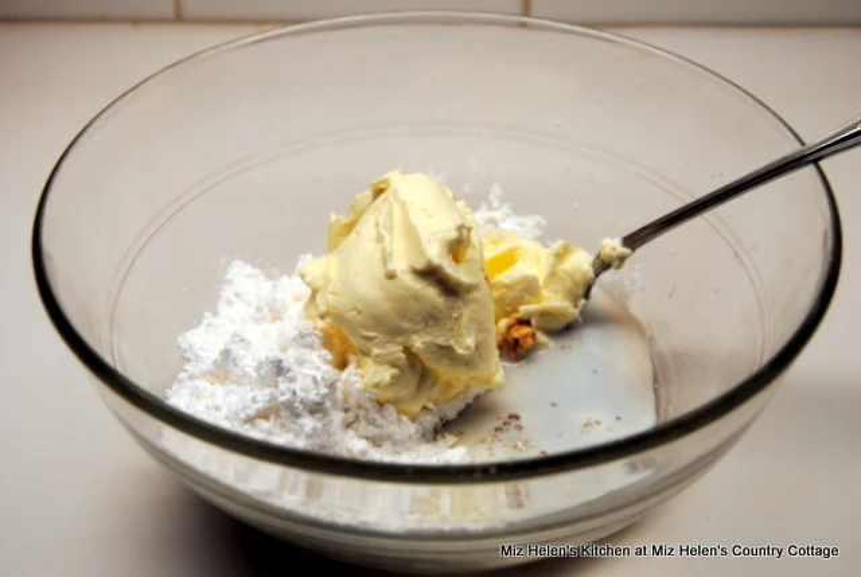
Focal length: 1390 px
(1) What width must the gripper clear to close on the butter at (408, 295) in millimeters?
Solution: 55 mm
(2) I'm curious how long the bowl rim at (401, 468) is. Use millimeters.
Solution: 198 mm
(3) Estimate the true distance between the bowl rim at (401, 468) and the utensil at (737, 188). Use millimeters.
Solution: 175 mm
